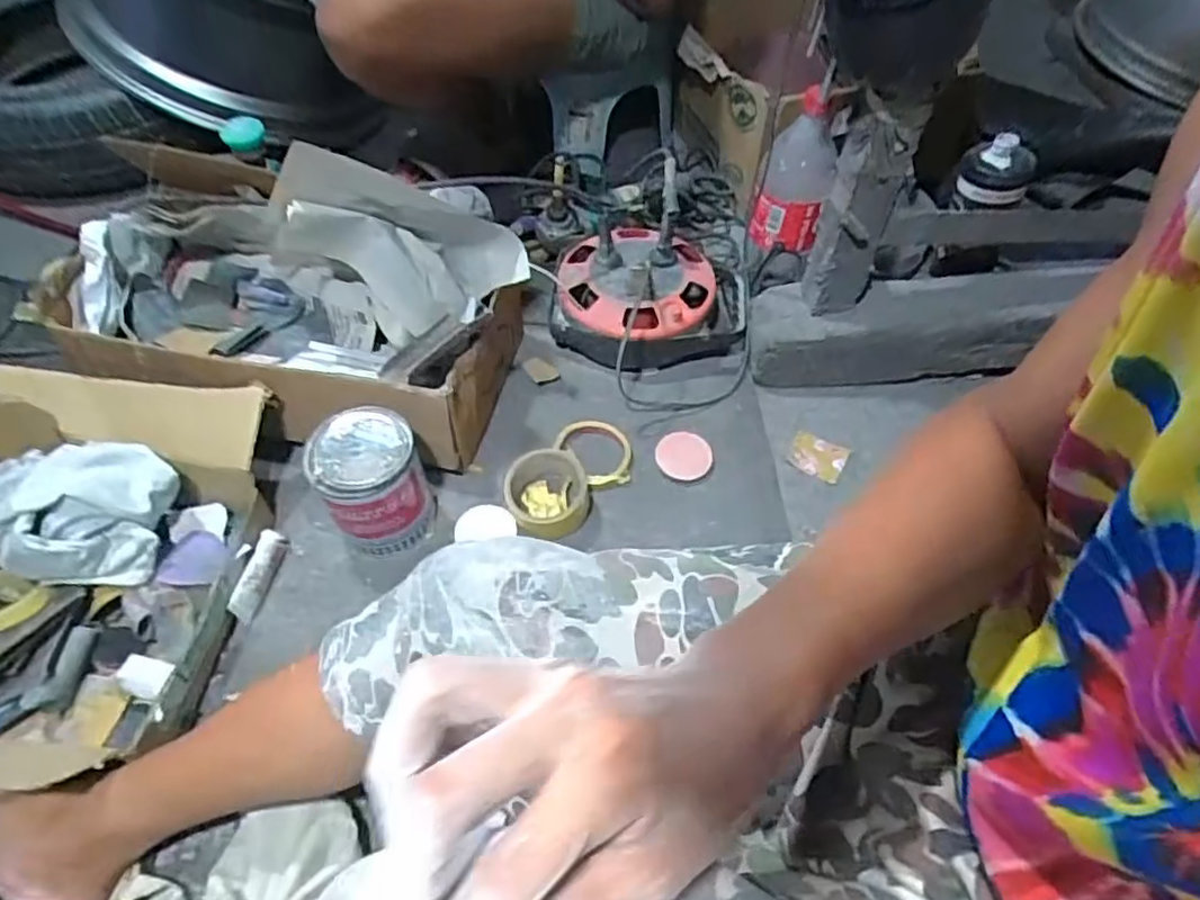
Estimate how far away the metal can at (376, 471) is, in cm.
74.9
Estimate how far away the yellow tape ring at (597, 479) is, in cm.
85.4
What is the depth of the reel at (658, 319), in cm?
94.5
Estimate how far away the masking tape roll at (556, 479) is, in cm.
78.7
